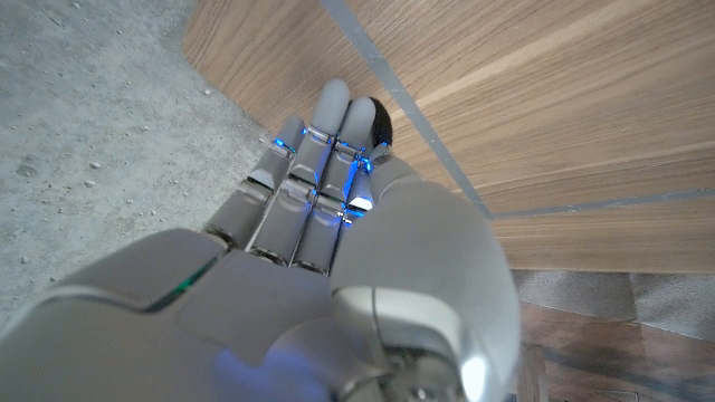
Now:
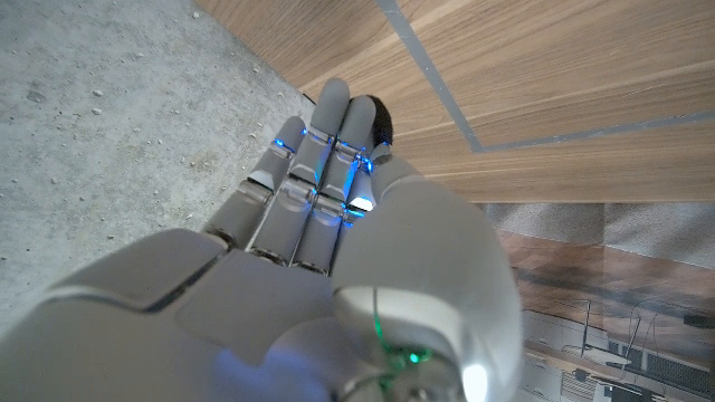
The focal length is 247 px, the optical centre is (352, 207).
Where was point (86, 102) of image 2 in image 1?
[80, 174]
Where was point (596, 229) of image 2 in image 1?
[625, 302]
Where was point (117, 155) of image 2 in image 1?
[104, 229]
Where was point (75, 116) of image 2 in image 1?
[65, 189]
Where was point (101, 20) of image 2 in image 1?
[112, 98]
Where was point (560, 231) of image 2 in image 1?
[584, 303]
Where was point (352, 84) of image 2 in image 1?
hidden
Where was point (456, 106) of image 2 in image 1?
[463, 175]
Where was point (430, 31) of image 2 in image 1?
[435, 108]
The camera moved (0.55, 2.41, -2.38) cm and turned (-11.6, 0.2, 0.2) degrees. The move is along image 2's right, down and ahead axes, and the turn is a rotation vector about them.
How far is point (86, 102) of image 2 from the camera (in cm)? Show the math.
Match in image 1: (80, 174)
Lens distortion: small, but non-square pixels can throw off triangulation
Depth ≈ 26.6 cm
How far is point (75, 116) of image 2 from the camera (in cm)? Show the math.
Match in image 1: (65, 189)
Lens distortion: small, but non-square pixels can throw off triangulation
Depth ≈ 26.1 cm
